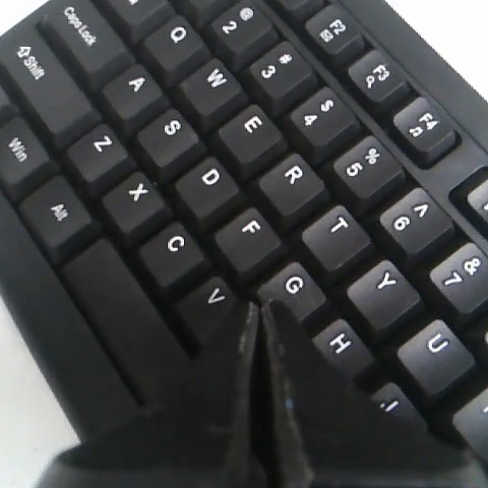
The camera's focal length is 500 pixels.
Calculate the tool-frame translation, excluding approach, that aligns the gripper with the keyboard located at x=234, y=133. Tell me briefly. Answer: You'd move 6 mm left and 47 mm up.
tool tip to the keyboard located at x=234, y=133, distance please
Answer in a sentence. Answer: From the fingertips, the distance to the keyboard comes to 64 mm.
